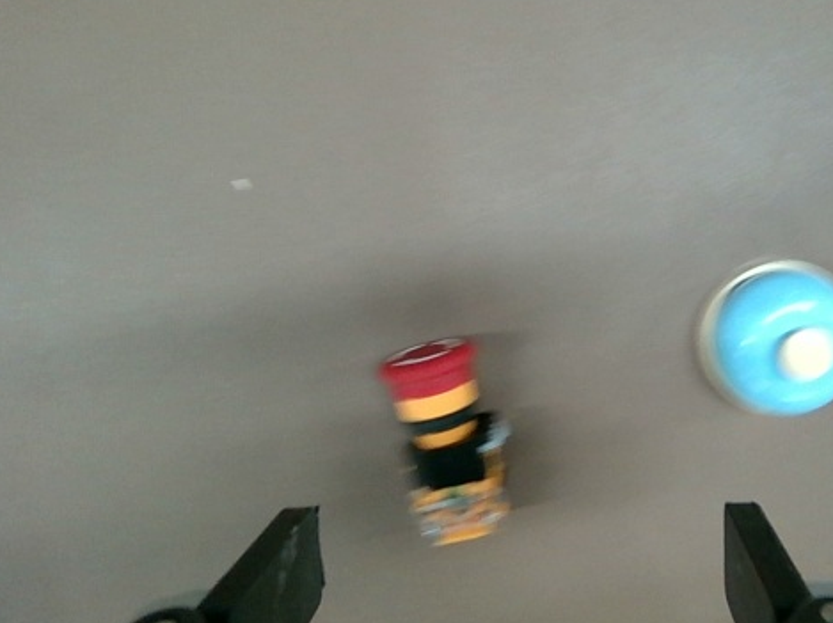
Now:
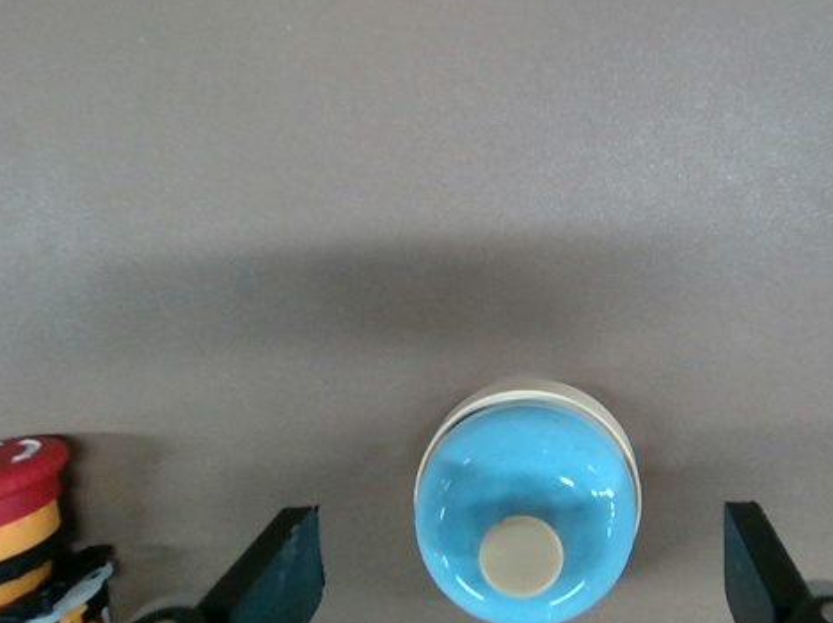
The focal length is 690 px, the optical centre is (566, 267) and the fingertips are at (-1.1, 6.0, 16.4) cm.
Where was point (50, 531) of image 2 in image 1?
[469, 399]
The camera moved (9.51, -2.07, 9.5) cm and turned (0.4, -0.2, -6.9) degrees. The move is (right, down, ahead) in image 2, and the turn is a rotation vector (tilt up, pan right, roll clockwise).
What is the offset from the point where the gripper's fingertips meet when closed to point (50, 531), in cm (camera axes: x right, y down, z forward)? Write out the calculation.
Match in image 1: (469, 399)
Lens distortion: small
Corrected for the turn = (469, 399) rotated by (-0.4, 0.2, 6.9) degrees = (456, 391)
Shift in x = 456 - 50 = 406 px
Pixels from centre = 456 - 566 = -110 px
Depth = (focal length · move right - pixels from centre · move ahead) / shift = (690 · 9.51 - (-110) · 9.5) / 406 = (6561.9 - (-1045)) / 406 = 7606.9 / 406 = 18.7 cm
Right of the camera ≈ -14.2 cm
Down from the camera ≈ 7.3 cm
Offset = (right, down, depth) - fingertips = (-14.2, 7.3, 18.7) - (-1.1, 6.0, 16.4) = (-13.1, 1.3, 2.3) cm
If I closed now, would that point be between the fingertips? no
